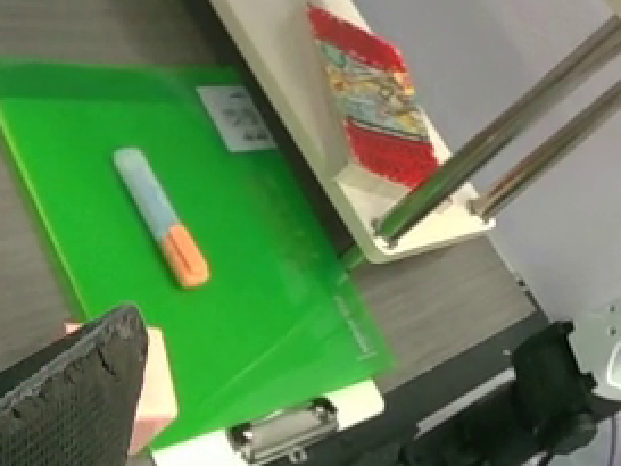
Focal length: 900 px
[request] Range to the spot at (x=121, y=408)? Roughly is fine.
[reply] roughly 14 centimeters
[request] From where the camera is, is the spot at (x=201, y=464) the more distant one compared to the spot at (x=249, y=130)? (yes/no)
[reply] no
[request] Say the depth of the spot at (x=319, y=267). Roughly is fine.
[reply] roughly 76 centimeters
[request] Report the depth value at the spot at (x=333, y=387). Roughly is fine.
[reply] roughly 70 centimeters
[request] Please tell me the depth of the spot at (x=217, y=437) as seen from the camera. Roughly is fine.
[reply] roughly 61 centimeters
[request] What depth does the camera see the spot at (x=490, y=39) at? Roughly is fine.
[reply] roughly 103 centimeters
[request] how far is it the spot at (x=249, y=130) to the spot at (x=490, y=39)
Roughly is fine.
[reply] roughly 37 centimeters
